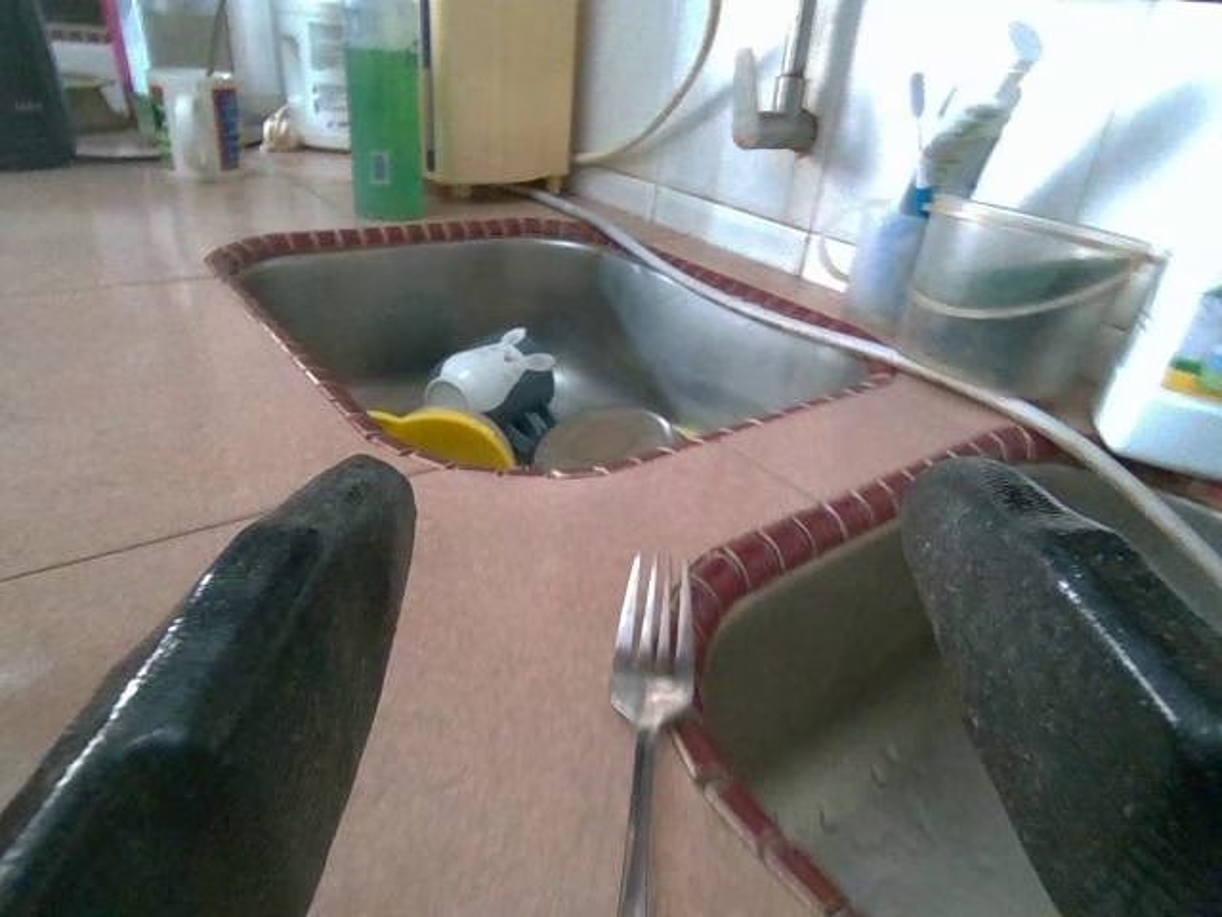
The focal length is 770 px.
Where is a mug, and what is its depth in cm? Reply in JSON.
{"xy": [197, 125], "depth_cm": 68.9}
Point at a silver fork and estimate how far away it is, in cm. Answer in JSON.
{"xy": [655, 663], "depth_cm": 22.1}
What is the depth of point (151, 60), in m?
0.82
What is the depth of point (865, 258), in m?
0.50
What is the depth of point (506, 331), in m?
0.71
